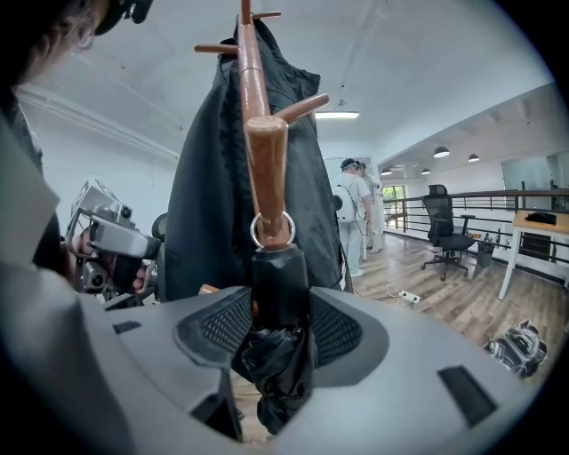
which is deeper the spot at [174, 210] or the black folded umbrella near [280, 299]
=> It would be the spot at [174, 210].
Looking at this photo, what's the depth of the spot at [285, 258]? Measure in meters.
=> 0.090 m.
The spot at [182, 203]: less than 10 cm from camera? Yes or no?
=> no
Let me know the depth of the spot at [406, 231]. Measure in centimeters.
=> Somewhere near 281.5 cm.
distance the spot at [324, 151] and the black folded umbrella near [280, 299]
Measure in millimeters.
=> Just about 4021 mm.
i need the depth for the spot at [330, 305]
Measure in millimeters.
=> Its depth is about 67 mm.
